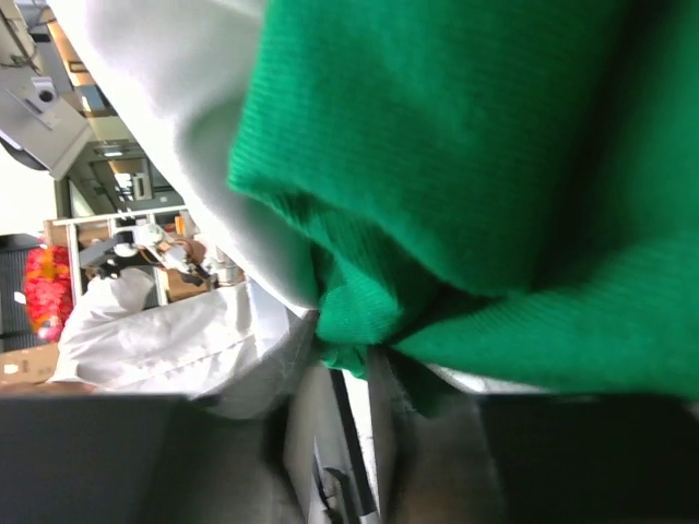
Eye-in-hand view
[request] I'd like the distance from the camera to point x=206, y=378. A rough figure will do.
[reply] Around 117cm.
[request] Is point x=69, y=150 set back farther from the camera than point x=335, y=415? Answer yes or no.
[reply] Yes.
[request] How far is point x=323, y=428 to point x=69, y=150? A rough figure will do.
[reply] Around 83cm.
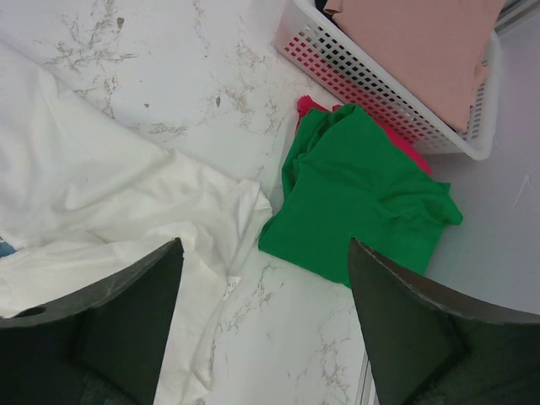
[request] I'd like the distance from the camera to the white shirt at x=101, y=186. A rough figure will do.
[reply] Around 29cm.
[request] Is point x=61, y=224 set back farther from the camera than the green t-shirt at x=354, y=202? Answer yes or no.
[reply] No.
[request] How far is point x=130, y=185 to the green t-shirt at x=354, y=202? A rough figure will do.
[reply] Around 23cm.
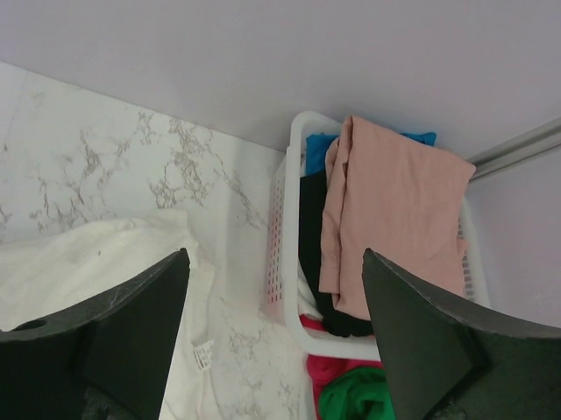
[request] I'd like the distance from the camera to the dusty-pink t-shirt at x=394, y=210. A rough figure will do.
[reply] Around 41cm.
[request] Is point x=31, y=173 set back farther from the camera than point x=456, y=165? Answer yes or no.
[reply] No.
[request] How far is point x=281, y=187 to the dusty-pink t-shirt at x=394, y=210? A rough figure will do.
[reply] Around 14cm.
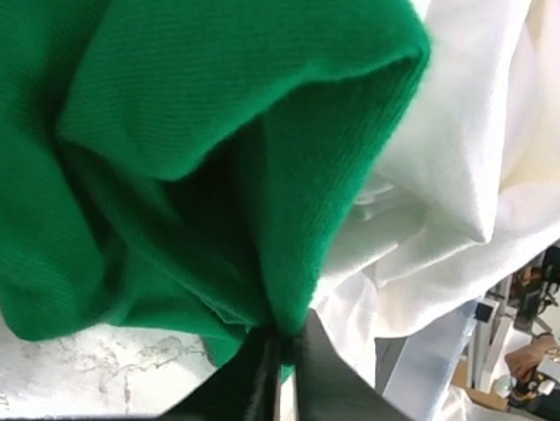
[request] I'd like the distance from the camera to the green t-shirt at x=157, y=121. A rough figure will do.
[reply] Around 7cm.
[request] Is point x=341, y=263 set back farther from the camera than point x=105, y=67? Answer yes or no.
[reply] Yes.
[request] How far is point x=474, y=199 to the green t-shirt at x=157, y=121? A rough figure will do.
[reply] Around 6cm.
